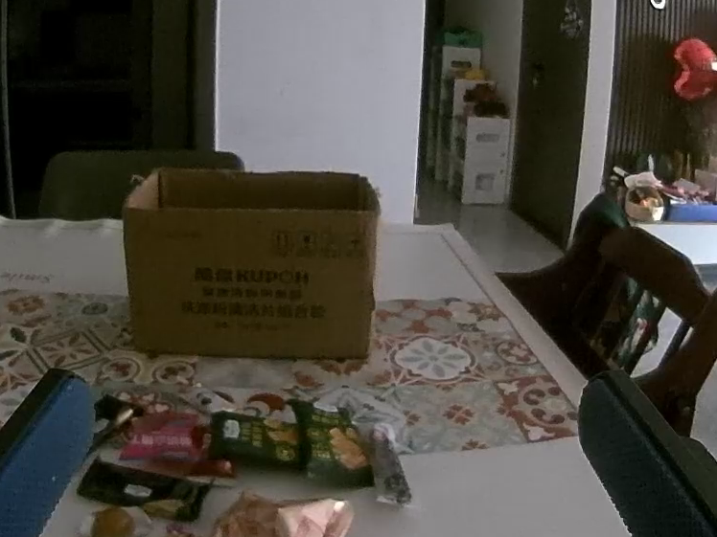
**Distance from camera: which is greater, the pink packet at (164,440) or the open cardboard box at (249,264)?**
open cardboard box

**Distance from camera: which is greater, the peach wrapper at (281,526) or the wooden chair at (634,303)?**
wooden chair

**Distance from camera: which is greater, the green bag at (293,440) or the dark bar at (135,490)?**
green bag

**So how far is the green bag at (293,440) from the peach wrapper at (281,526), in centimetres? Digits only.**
10.8

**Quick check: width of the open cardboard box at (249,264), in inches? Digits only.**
8.9

